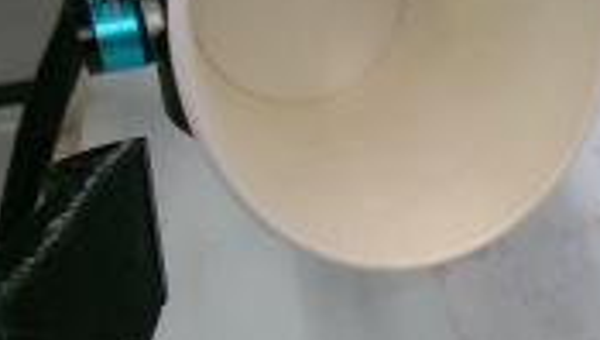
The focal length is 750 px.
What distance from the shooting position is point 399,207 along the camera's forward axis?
0.137 metres

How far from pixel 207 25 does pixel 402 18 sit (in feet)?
0.148

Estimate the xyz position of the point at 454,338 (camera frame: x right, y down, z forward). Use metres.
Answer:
(0.053, 0.058, 0.248)

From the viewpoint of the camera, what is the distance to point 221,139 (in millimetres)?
116

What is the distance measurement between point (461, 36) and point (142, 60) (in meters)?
0.069

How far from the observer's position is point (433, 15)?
165 mm

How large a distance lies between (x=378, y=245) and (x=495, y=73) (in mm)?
46

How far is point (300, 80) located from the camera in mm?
181

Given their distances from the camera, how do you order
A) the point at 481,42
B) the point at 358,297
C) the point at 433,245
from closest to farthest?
the point at 433,245, the point at 481,42, the point at 358,297

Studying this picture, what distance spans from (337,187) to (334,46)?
4.9 cm

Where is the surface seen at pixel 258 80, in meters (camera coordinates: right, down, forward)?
(-0.009, -0.021, 0.179)

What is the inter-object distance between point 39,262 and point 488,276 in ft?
0.705

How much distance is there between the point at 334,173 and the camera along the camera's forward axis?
0.491ft

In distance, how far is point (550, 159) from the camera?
126 millimetres

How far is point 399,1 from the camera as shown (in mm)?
177

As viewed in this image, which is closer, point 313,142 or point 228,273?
point 313,142

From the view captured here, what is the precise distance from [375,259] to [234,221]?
193mm

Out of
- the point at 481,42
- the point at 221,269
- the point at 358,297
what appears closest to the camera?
the point at 481,42

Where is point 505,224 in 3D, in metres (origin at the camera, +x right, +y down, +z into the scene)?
(0.035, 0.009, 0.123)

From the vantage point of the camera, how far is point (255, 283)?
28.3 cm

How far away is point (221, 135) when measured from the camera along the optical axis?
0.395ft

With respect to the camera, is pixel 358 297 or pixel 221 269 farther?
pixel 221 269
